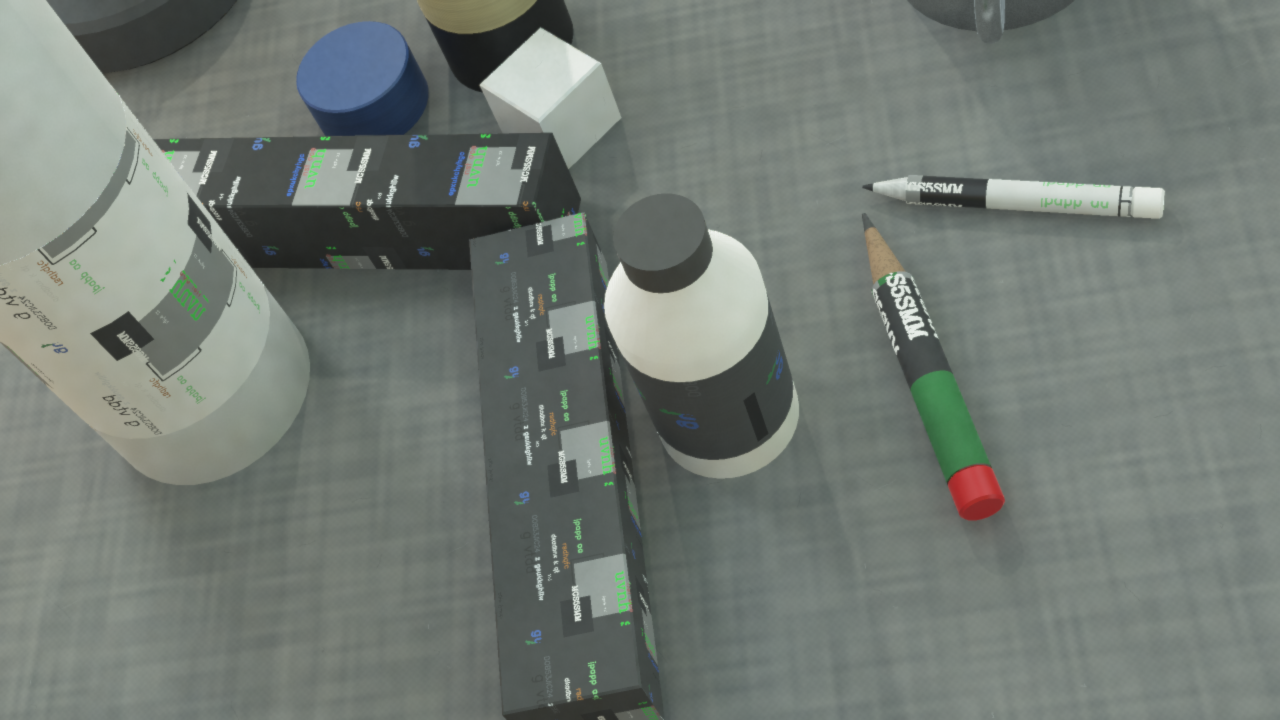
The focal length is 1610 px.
| farther from viewpoint the marker at pixel 932,383 vs the cylinder at pixel 363,82 | cylinder |
| the block at pixel 552,95 depth estimate (centimetres) | 66 |
| direct distance the spot at 112,350–the marker at pixel 932,383 (centimetres) | 29 |
| lens-to-box at pixel 373,195 distance (centimetres) | 65 |
| closest between the spot at 778,312 and the spot at 110,211 | spot at 110,211 |
| the spot at 700,469 z distance from camera (centimetres) | 59 |
| the spot at 263,141 depth from viewpoint (centimetres) | 68 |
